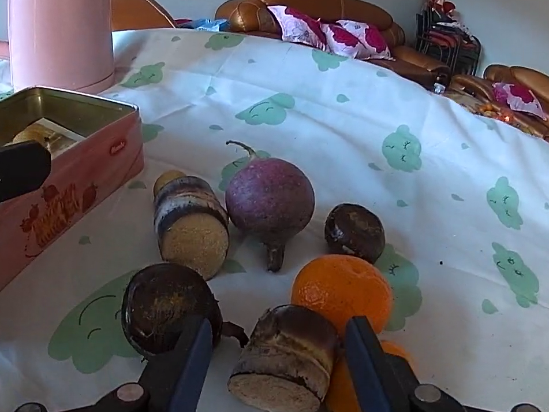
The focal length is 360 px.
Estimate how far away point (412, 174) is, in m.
0.31
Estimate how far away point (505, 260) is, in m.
0.24
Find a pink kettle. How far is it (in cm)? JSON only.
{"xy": [58, 44], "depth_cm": 29.8}
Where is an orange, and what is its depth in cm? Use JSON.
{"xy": [340, 287], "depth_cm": 15.1}
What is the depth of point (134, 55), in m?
0.41
